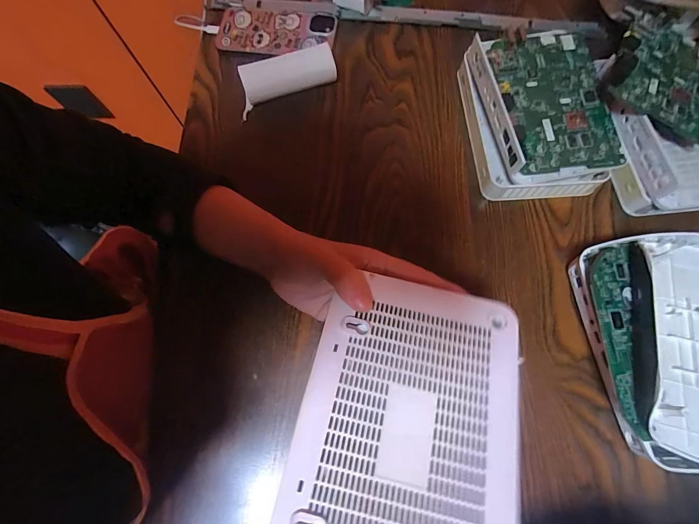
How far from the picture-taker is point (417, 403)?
18.6 centimetres

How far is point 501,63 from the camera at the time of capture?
33.1 cm

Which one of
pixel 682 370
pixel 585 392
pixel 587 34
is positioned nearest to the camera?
pixel 682 370

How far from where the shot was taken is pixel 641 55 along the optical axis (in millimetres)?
319

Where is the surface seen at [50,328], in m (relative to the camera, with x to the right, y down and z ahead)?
(-0.155, 0.035, 0.173)

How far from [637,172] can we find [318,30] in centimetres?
36.3

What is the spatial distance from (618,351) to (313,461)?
0.24m

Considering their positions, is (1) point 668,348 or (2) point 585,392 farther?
(2) point 585,392

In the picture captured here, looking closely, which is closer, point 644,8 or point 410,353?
point 410,353

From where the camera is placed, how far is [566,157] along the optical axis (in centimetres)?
31.3

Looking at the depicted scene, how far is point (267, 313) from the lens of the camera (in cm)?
30.8

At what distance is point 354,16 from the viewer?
1.295 ft

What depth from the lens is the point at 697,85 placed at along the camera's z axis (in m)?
0.32

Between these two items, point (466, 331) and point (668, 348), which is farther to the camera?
point (668, 348)

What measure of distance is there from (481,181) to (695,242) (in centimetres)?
18.1

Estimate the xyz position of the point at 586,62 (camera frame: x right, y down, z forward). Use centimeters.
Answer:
(23.4, -19.8, 32.9)

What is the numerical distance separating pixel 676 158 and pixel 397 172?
10.08 inches

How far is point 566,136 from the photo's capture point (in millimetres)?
316

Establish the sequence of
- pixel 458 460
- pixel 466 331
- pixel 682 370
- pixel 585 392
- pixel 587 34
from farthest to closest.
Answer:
1. pixel 587 34
2. pixel 585 392
3. pixel 682 370
4. pixel 466 331
5. pixel 458 460

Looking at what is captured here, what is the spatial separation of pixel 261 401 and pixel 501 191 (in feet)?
0.98

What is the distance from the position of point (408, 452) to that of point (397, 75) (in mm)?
368

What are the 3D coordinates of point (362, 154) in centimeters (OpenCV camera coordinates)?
(1.4, -11.6, 35.9)

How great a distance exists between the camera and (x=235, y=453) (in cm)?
27.9
